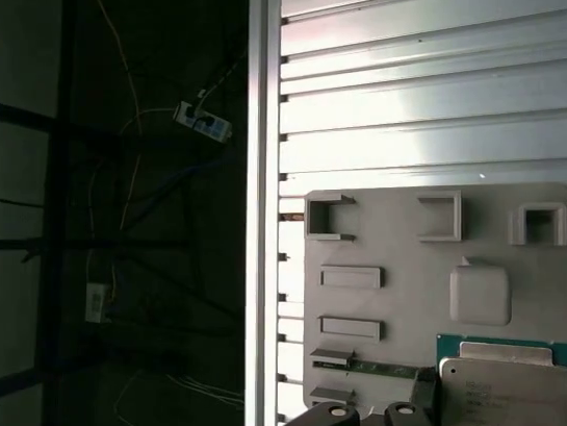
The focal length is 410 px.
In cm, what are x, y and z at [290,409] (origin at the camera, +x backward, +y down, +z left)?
(-36.3, 17.7, -0.7)

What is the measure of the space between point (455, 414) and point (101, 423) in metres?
1.689

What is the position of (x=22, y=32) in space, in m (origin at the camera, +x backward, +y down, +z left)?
(-1.484, -0.622, 0.903)

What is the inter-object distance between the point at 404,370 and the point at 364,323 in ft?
0.155

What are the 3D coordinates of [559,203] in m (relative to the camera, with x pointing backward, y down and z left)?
(-0.266, -0.006, -0.184)

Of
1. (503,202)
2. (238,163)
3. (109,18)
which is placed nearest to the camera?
(503,202)

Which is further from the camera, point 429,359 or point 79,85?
point 79,85

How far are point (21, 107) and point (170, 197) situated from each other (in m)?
0.615

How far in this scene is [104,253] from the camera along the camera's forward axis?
5.058 ft

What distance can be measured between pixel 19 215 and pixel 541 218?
164.6cm

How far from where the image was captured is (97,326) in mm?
1529

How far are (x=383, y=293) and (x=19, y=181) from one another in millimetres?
1522

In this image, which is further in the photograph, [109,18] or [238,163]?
[109,18]

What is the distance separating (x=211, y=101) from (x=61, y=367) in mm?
1156

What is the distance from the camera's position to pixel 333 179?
371mm

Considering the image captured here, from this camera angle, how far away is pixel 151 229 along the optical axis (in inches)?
57.46

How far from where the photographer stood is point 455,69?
1.100ft

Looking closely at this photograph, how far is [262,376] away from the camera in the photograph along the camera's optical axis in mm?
376

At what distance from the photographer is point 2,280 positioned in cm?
143.2

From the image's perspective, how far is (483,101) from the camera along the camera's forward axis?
32.6 centimetres

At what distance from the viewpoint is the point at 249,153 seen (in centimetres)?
40.1

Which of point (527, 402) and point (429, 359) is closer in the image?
point (527, 402)

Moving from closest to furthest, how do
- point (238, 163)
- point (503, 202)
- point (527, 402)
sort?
point (527, 402) < point (503, 202) < point (238, 163)
